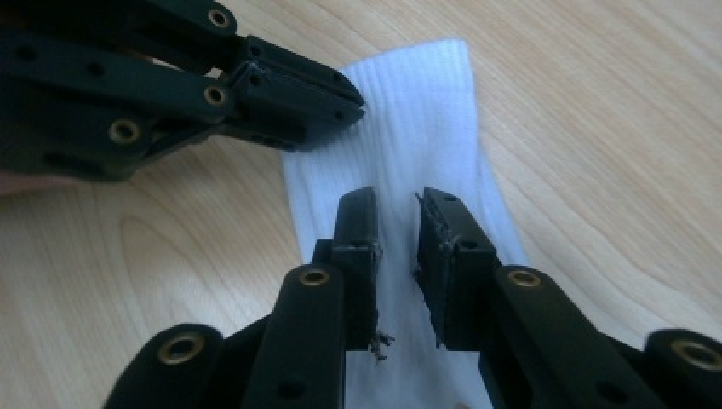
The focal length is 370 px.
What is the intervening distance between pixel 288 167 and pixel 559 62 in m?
0.113

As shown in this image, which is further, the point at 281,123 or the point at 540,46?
the point at 540,46

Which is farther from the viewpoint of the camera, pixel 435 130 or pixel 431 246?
pixel 435 130

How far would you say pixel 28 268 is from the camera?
0.137m

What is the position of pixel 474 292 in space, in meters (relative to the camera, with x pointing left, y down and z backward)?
(-0.023, 0.017, -0.074)

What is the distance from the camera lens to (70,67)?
66 mm

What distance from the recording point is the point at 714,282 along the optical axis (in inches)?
4.47

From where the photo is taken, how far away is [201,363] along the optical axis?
2.07 inches

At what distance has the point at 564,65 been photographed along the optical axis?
5.62 inches

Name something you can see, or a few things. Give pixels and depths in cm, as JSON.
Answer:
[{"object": "sock", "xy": [409, 128], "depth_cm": 12.1}]

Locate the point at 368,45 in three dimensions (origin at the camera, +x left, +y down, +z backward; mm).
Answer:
(-4, -67, -154)

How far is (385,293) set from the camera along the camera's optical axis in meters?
0.105

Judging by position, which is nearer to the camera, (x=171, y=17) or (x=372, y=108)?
(x=171, y=17)

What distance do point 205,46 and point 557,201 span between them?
119 millimetres

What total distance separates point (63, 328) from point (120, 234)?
0.118ft

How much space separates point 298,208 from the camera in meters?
0.128

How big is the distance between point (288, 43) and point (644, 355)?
157mm

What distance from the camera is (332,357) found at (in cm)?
5.1
